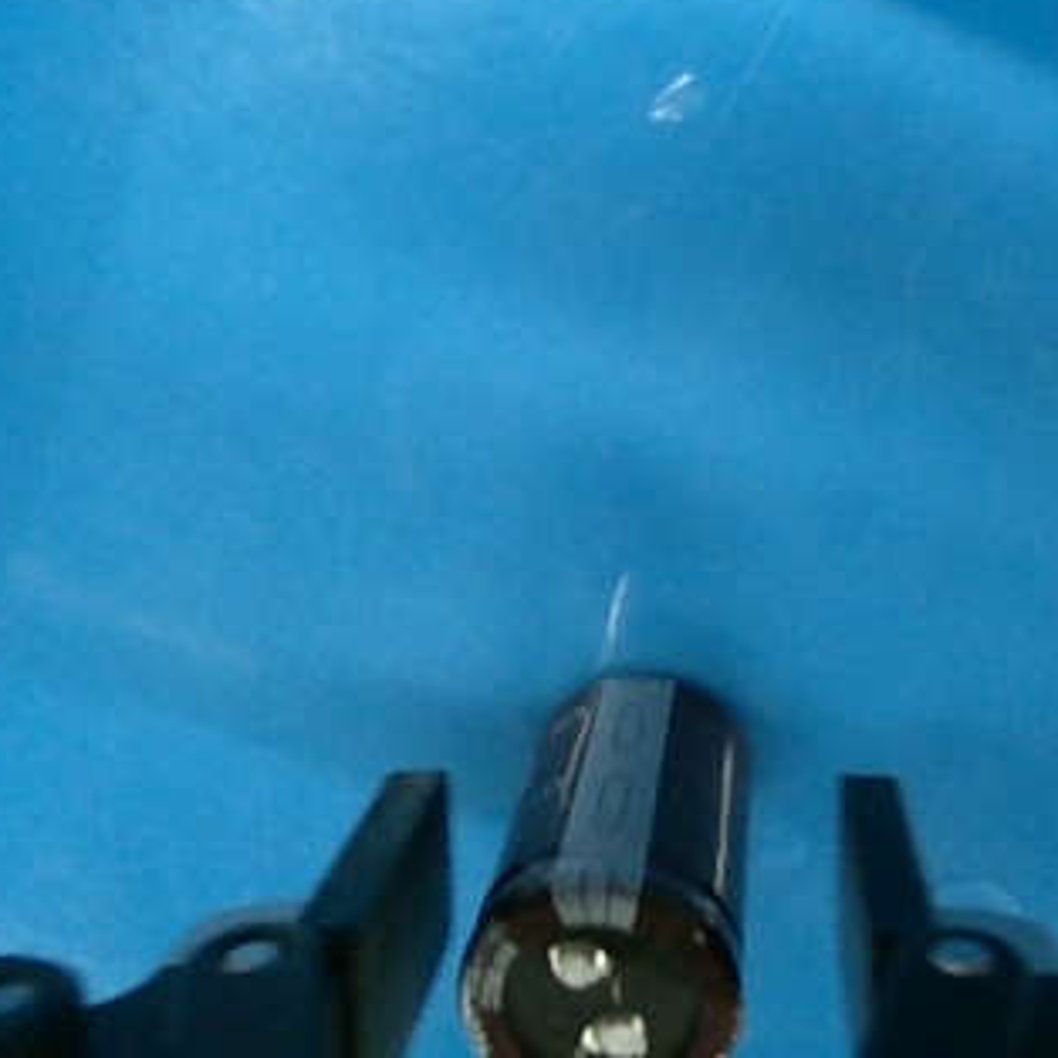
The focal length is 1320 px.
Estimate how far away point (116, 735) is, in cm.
18.5
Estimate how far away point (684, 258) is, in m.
0.163
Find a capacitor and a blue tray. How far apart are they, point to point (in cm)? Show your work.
Capacitor: at (610, 897), depth: about 13.3 cm
Blue tray: at (1049, 349), depth: about 16.5 cm
Difference across the image: about 7.7 cm
Depth difference = 16.5 - 13.3 = 3.2 cm
Distance = sqrt(difference across the image^2 + depth difference^2) = sqrt(7.7^2 + 3.2^2) = 8.3 cm
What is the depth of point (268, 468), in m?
0.173
